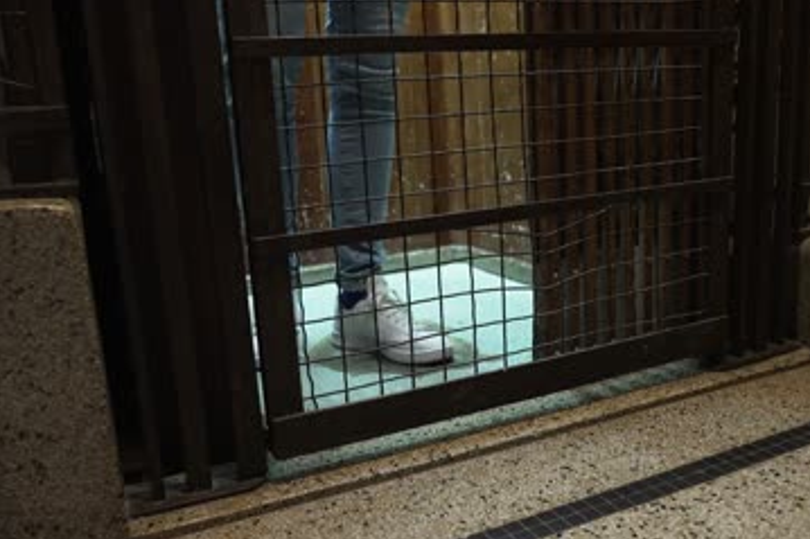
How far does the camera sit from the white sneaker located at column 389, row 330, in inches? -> 80.8 in
